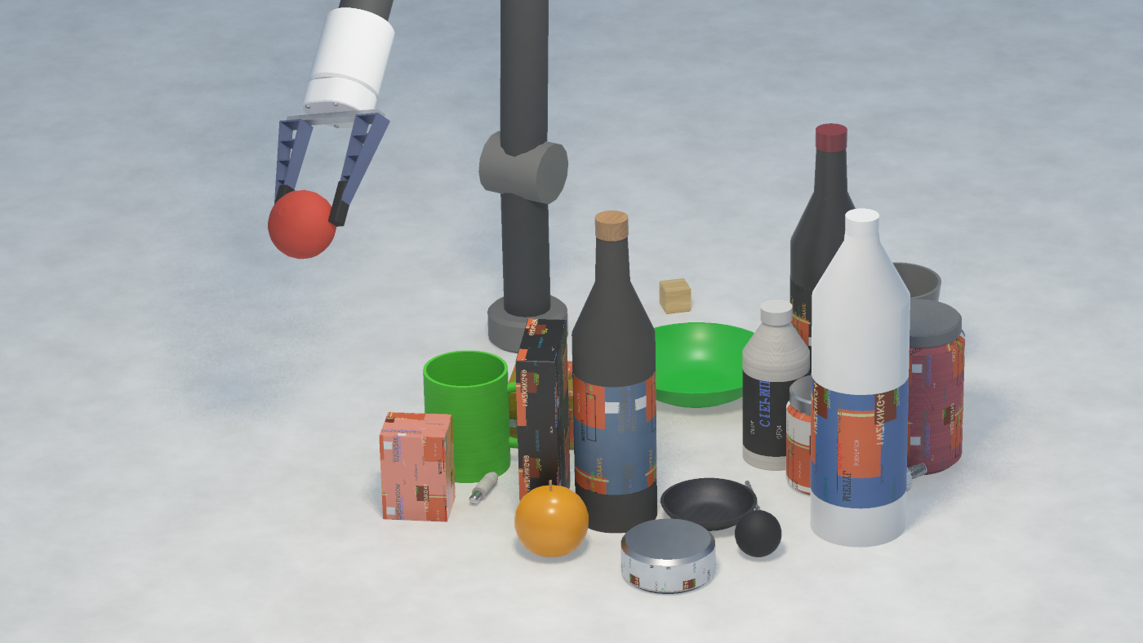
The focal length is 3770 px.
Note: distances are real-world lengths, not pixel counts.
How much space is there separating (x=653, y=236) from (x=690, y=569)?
78.6 cm

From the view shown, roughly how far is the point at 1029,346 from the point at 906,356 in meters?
0.456

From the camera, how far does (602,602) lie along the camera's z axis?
334.9 cm

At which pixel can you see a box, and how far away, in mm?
(417, 467), 3470 mm

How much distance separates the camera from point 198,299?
394.5cm

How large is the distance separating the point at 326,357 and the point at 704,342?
1.257 feet

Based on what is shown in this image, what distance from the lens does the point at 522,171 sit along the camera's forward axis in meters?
3.730

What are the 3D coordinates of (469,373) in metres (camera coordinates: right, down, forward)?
(-0.097, 0.049, 3.596)

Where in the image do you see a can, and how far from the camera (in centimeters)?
(668, 556), 335.1 centimeters

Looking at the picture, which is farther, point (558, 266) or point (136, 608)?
point (558, 266)

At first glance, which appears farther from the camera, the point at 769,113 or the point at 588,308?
the point at 769,113

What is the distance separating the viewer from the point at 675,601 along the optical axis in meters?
3.348

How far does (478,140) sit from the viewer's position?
4324 mm

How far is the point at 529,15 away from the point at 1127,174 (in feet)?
2.793

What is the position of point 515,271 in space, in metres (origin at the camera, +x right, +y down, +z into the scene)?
(-0.056, -0.051, 3.790)

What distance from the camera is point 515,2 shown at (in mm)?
3675

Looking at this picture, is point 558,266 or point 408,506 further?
point 558,266

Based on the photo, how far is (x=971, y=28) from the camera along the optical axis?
15.145ft

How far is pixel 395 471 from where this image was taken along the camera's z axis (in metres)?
3.474
